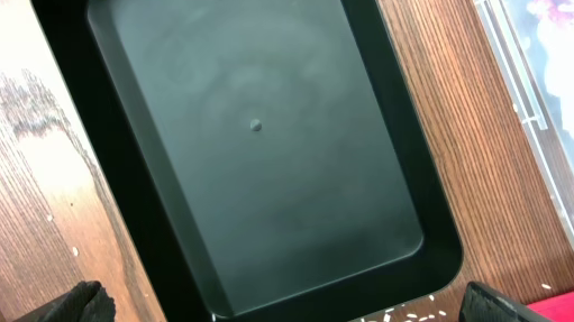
How far into the scene is pixel (535, 302), counting from the camera?
A. 0.53 m B. 0.26 m
B
What distance separates pixel (549, 70) from pixel (318, 186)?
A. 0.17 m B. 0.11 m C. 0.25 m
A
Work out how far pixel (233, 95) is from the camera's viewpoint.
A. 0.16 m B. 0.26 m
B
Estimate how far from the lens pixel (144, 205) is.
A. 0.25 m B. 0.17 m
A
Could you estimate how far pixel (318, 186) is from the camera?
A. 0.15 m B. 0.26 m
B
How far from pixel (144, 205) is pixel (535, 302)?
A. 0.19 m B. 0.29 m C. 0.65 m D. 0.43 m
B
